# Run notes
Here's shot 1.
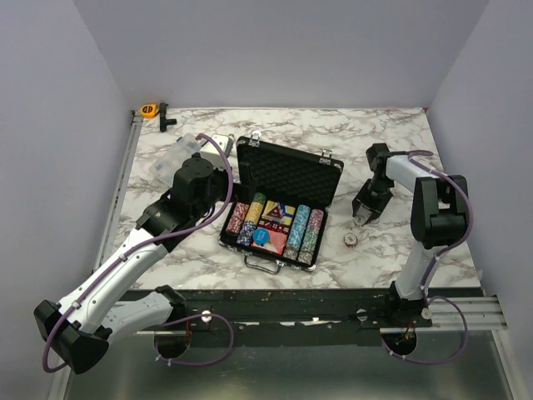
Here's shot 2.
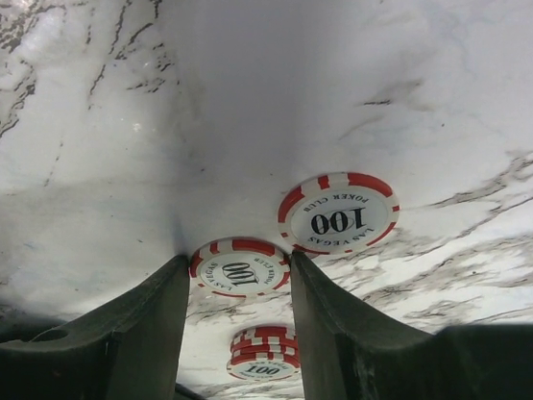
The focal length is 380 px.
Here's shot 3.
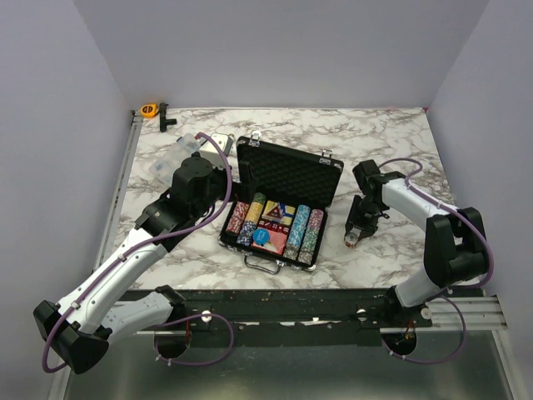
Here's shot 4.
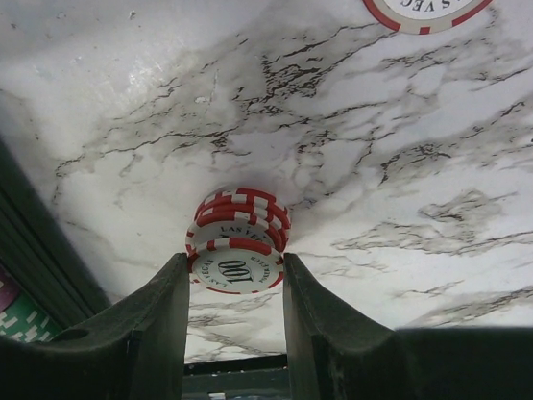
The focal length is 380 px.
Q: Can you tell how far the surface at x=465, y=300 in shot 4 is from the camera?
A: 21.0 centimeters
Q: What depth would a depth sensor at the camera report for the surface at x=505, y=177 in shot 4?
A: 14.6 centimeters
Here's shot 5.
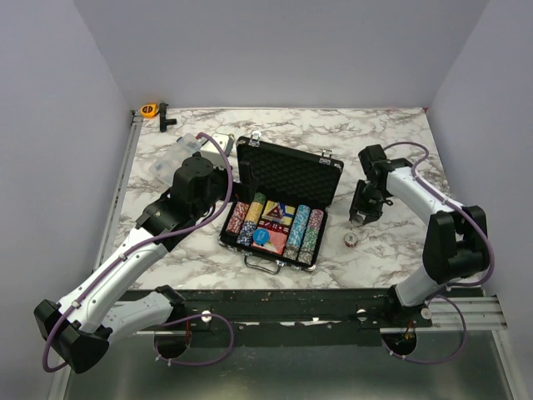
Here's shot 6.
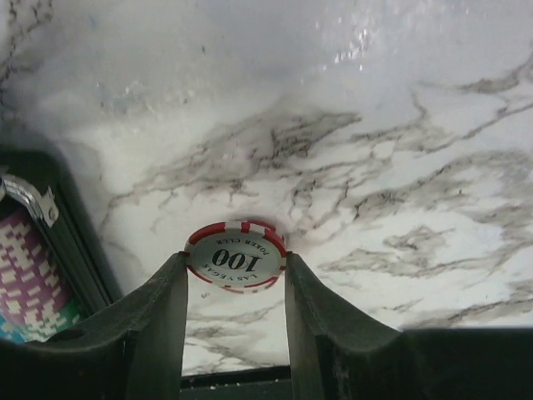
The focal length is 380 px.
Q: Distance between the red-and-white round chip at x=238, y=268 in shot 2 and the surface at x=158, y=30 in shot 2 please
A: 9.3 centimeters
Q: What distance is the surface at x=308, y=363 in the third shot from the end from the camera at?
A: 7.3 centimeters
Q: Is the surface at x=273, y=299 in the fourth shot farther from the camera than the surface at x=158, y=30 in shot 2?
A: Yes
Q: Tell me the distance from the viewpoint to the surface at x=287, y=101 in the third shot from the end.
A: 12.6 centimeters
